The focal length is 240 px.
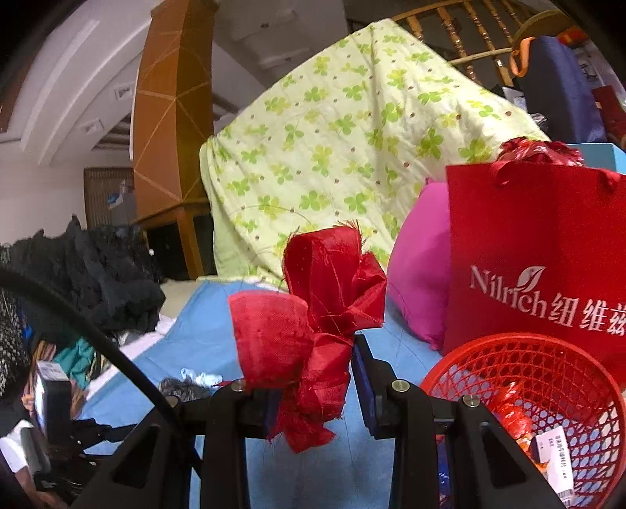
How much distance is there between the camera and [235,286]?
2.562 ft

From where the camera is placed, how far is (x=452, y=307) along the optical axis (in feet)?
1.105

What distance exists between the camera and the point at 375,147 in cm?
90.5

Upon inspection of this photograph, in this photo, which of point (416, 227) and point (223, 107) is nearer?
point (416, 227)

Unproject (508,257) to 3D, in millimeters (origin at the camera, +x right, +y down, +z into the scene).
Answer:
(220, -21, 210)

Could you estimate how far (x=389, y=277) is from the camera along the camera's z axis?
617mm

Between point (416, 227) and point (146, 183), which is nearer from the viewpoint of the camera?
point (416, 227)

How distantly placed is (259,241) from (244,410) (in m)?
0.951

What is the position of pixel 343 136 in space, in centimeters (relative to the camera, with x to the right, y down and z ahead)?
(11.5, -61.6, 93.2)

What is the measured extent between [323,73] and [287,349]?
4.280 feet

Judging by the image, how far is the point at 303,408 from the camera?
0.092 m

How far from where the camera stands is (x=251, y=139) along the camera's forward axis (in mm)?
1026

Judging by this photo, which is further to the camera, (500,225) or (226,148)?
(226,148)

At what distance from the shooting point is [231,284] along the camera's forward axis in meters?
0.794

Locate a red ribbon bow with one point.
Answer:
(309,325)

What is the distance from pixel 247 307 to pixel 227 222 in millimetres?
1148

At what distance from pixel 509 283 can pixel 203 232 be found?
4.003ft

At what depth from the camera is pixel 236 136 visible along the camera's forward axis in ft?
3.419
